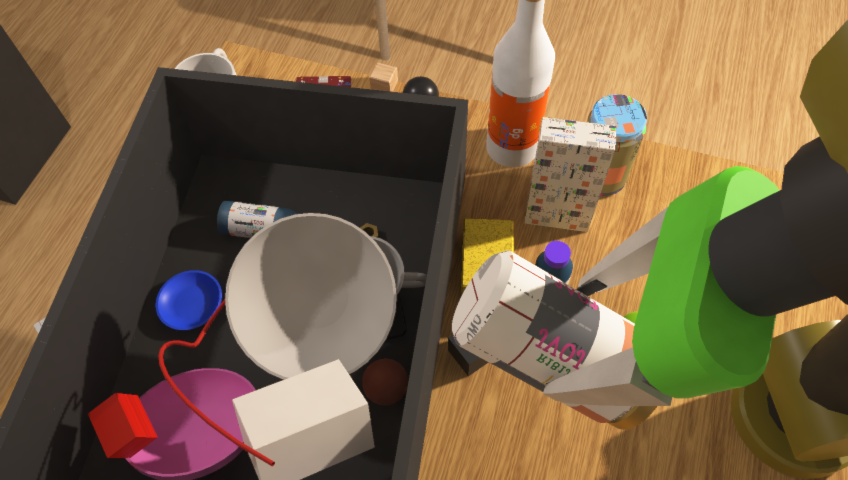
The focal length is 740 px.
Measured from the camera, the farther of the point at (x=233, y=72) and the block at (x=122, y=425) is the point at (x=233, y=72).
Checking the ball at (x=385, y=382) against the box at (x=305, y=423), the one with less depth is the box.
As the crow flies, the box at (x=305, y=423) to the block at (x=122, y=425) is 21.3 cm.
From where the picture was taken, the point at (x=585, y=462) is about 84.9 cm away.
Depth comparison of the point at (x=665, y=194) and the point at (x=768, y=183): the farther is the point at (x=665, y=194).
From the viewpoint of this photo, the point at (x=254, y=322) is 81.8 cm away.
